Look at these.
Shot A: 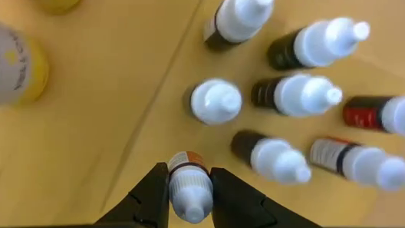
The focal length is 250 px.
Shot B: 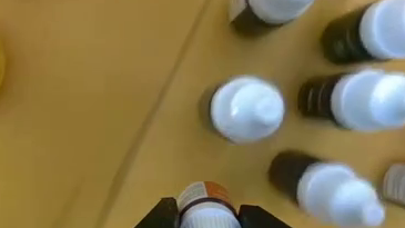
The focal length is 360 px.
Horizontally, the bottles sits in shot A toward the right.
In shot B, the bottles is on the right.
